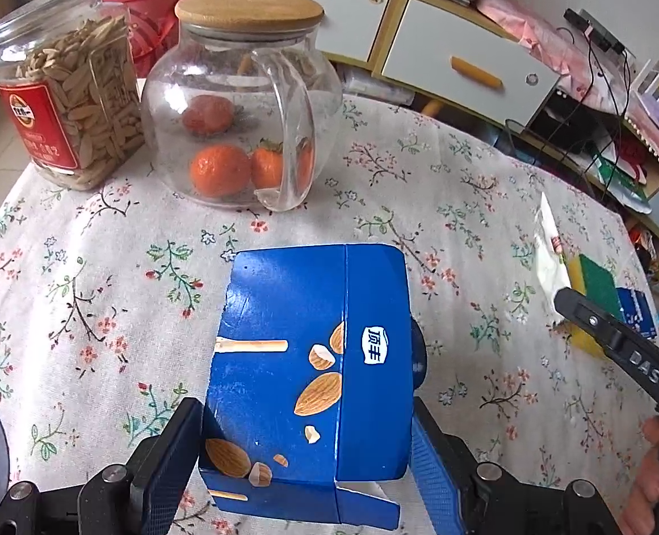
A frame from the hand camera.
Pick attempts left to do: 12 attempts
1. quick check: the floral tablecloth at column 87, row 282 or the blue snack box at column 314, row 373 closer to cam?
blue snack box
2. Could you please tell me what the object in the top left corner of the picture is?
It is a clear jar with a red label, filled with what look like seeds in their shells.
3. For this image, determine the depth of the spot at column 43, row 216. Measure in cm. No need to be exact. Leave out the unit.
20
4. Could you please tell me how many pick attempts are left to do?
12 attempts
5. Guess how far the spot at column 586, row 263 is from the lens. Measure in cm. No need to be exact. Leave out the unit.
28
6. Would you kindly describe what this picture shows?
A gripper is positioned around a blue box on a cloth-covered table, with a jar, a glass pitcher holding orange-red fruit, and a few other items nearby.
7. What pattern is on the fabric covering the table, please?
Small flowers and leafy sprigs
